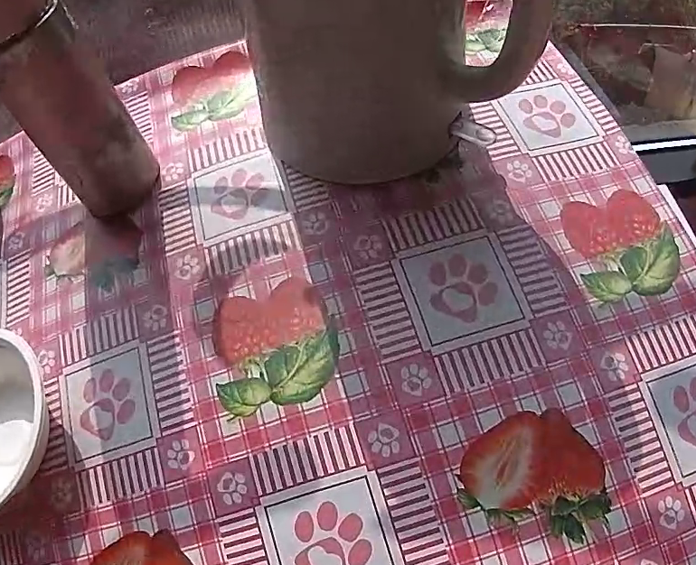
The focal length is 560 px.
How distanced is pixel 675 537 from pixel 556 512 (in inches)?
3.14

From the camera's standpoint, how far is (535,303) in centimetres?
34.6

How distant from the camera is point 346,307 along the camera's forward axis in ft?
1.164

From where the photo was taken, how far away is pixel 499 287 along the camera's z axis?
353 millimetres

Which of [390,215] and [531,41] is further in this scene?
[390,215]

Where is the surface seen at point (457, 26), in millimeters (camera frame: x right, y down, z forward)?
(66, -166, 324)

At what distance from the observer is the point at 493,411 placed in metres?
0.313

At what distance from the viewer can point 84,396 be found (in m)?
0.344

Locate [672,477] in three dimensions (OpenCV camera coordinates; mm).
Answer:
(198, 108, 281)

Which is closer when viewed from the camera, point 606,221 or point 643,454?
point 643,454

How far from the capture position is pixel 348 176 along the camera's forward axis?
1.301 ft

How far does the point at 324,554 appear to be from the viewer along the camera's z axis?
0.280 metres

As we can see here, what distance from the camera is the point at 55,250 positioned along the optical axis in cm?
41.1

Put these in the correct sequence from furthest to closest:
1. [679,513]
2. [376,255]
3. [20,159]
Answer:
[20,159], [376,255], [679,513]

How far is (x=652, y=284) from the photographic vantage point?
346mm

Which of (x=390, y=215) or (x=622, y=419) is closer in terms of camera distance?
(x=622, y=419)

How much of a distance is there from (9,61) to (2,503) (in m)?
0.270

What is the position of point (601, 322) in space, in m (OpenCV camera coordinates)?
(0.164, 0.020, 0.336)

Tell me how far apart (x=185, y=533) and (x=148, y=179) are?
0.267 meters

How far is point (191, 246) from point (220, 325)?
0.071 metres

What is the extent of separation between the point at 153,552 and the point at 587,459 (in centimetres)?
26.6

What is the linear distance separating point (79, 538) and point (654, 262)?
16.94 inches

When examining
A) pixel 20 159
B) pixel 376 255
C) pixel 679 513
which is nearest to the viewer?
pixel 679 513
